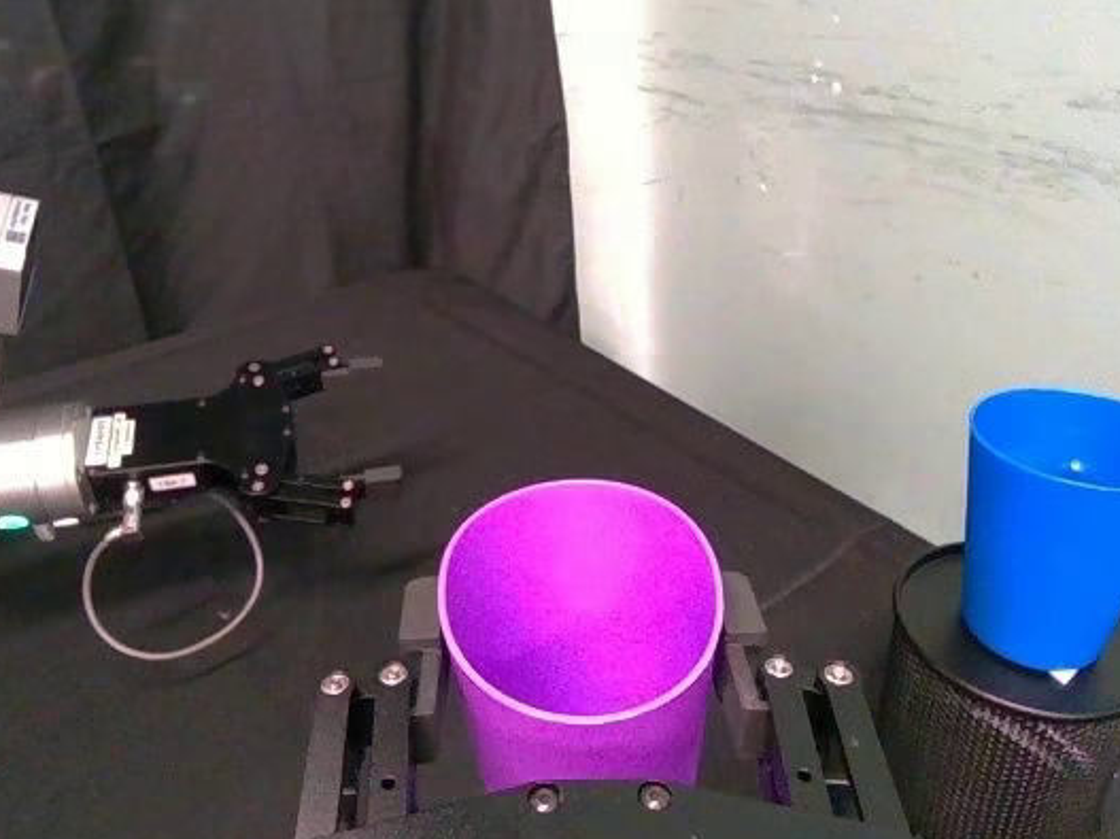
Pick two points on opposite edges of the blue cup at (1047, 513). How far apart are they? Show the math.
Actual size: about 9.6 cm
Endpoints: (983, 642), (1106, 397)
Size in pixels = sqrt((1106 - 983)^2 + (642 - 397)^2) = 274 px
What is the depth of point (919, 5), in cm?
67.9
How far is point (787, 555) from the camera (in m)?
0.483
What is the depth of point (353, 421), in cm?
65.3
